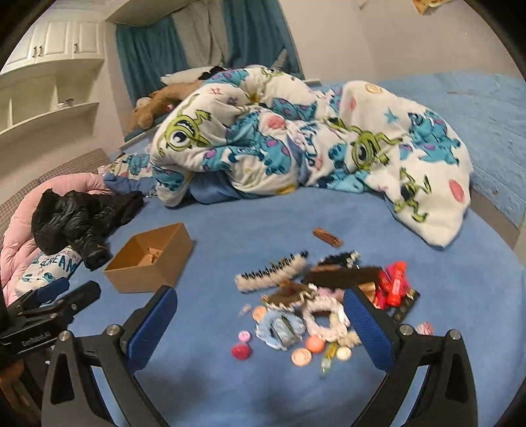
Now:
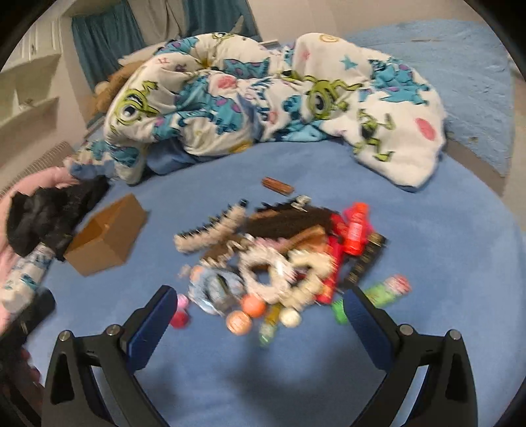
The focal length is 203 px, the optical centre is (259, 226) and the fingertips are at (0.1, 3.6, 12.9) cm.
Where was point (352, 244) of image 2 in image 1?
[394, 297]
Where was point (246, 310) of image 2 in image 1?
[308, 347]
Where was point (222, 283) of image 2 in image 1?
[286, 324]
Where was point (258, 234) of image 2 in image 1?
[319, 284]
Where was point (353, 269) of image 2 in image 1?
[394, 317]
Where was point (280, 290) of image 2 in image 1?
[340, 332]
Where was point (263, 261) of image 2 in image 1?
[326, 309]
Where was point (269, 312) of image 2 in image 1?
[327, 349]
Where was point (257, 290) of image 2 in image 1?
[319, 331]
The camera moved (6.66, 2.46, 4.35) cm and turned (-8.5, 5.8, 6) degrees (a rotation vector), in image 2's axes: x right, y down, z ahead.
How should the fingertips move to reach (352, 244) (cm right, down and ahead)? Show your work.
Match in image 1: (394, 297)
Lens distortion: too large to triangulate
Estimated depth ~ 20.4 cm
Right of the camera ~ 10.2 cm
Down from the camera ~ 2.0 cm
Offset = (right, down, depth) - fingertips = (10.2, 2.0, 20.4) - (0.1, 3.6, 12.9) = (10.1, -1.6, 7.5) cm
Between the fingers? no
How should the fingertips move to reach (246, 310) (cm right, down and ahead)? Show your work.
Match in image 1: (308, 347)
Lens distortion: too large to triangulate
Estimated depth ~ 19.5 cm
Right of the camera ~ -1.3 cm
Down from the camera ~ 8.6 cm
Offset = (right, down, depth) - fingertips = (-1.3, 8.6, 19.5) - (0.1, 3.6, 12.9) = (-1.4, 5.0, 6.6) cm
Between the fingers? no
